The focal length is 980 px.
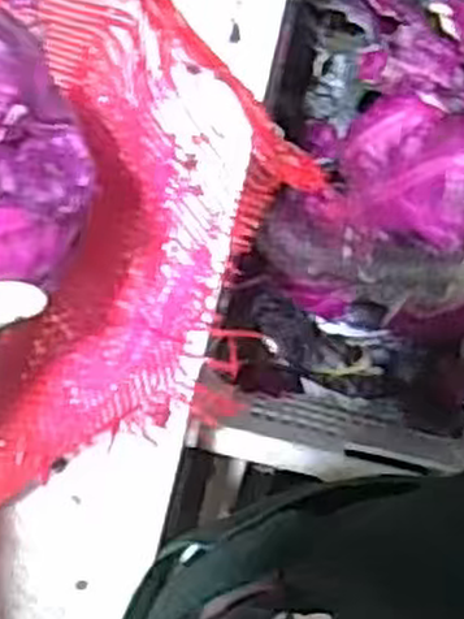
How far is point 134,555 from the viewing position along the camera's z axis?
22.06 inches

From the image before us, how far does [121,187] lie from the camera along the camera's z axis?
1.752ft

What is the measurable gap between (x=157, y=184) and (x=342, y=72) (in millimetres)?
415

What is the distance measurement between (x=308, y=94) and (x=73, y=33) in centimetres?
39.6

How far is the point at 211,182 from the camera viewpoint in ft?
1.794

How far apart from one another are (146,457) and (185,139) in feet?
0.584

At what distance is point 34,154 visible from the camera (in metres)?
0.371

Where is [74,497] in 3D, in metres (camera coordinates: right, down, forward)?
(-0.088, 0.106, 0.568)

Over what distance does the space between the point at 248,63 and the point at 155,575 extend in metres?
0.283

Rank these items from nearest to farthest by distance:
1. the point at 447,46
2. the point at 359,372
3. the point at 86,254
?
the point at 86,254, the point at 447,46, the point at 359,372

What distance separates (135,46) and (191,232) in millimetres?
109

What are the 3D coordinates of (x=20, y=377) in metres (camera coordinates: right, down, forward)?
(-0.116, 0.038, 0.561)

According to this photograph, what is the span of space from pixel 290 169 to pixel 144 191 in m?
0.079

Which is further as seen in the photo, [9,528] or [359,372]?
[359,372]

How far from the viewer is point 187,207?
0.543 metres

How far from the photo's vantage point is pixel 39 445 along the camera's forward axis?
1.766 ft

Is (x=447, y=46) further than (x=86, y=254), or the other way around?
(x=447, y=46)

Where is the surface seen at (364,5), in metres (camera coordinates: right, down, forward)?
(0.115, -0.263, 0.850)

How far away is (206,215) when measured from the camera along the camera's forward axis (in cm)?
54.5

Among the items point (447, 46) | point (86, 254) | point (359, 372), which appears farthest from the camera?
point (359, 372)

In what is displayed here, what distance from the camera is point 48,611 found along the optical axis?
0.567 m

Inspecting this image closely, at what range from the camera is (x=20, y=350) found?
0.561 meters
